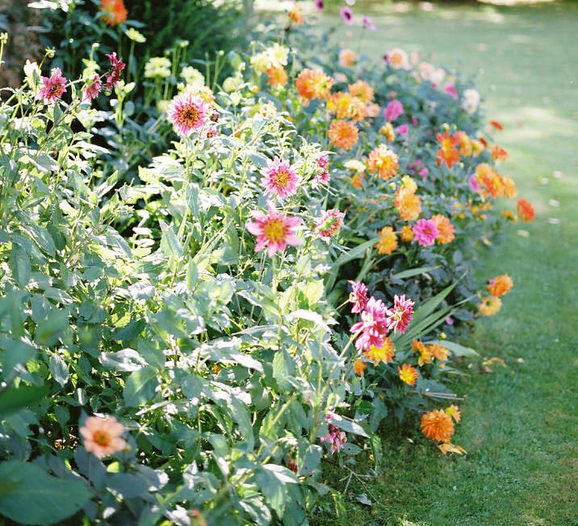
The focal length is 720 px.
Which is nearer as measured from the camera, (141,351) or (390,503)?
(141,351)

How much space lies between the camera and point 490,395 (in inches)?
103

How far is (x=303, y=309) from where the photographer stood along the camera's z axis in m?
1.65

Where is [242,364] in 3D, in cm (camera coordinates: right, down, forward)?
(-10, 23, 162)

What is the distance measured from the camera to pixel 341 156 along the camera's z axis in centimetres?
287

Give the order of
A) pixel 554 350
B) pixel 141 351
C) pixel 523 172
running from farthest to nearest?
pixel 523 172 > pixel 554 350 > pixel 141 351

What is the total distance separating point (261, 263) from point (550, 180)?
11.9 feet

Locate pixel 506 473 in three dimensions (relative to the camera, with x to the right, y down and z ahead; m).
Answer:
(0.66, 0.64, 2.20)

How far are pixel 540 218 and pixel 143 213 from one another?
291 cm

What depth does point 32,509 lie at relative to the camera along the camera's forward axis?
1.16 metres

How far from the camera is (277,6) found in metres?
9.29

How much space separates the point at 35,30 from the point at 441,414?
7.34ft

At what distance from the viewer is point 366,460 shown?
2207 millimetres

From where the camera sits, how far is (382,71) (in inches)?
166

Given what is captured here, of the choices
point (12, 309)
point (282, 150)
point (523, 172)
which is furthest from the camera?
point (523, 172)

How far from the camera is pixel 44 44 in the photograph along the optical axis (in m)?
3.09

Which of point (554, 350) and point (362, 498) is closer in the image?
point (362, 498)

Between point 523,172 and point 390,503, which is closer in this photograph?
point 390,503

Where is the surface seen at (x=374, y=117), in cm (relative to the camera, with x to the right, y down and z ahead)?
(44, -74, 368)

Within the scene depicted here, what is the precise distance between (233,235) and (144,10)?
201 cm

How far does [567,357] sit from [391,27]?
10.7m

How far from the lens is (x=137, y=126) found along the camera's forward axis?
276 cm

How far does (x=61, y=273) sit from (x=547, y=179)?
412 centimetres
